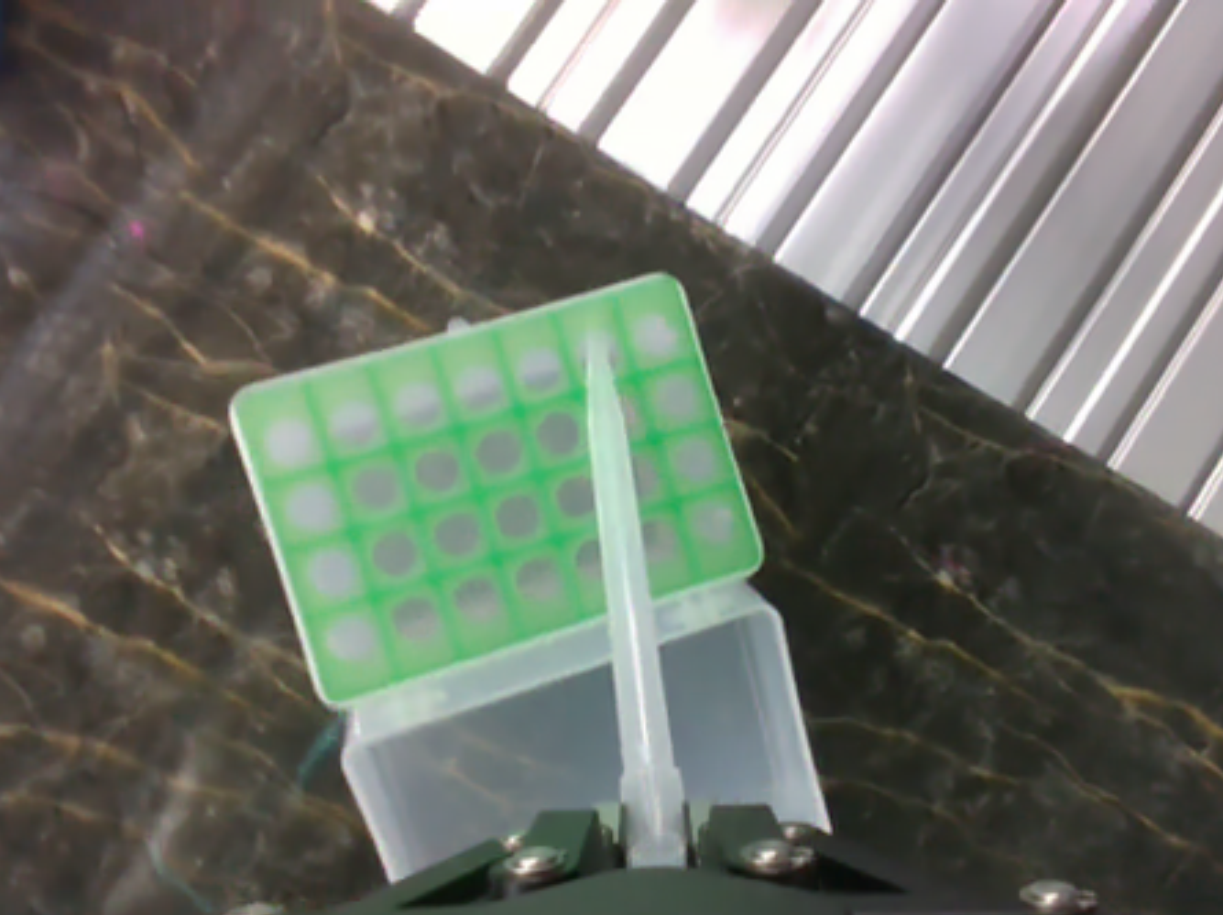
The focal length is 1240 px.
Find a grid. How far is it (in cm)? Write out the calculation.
Position in the image: (413, 443)
Opposite edges: (276, 551), (718, 410)
Size in pixels = sqrt((718 - 276)^2 + (551 - 410)^2) = 464 px
True size ≈ 11.7 cm
Depth = focal length * true size / size in pixels = 1240 * 11.7 / 464 = 31.3 cm
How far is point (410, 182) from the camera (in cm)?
46.0
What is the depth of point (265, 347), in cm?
45.1
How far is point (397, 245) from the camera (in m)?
0.459
